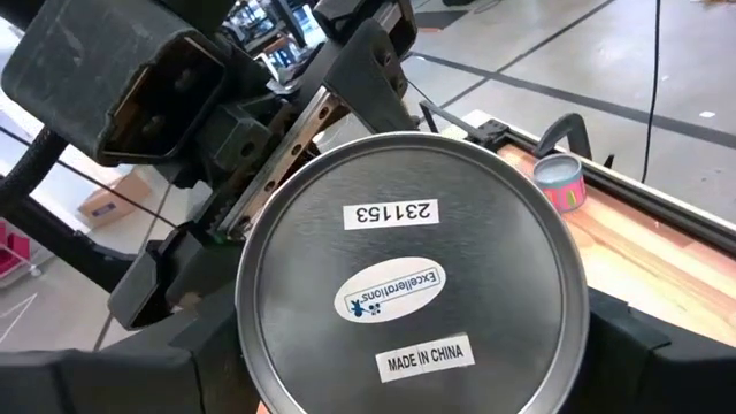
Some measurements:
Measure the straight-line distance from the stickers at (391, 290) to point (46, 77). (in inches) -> 4.5 in.
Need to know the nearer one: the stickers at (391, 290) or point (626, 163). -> The stickers at (391, 290).
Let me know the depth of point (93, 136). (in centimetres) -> 10.7 cm.
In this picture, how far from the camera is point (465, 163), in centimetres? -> 7.7 cm.
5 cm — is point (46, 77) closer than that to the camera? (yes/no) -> No.
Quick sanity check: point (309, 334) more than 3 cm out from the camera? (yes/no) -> Yes.
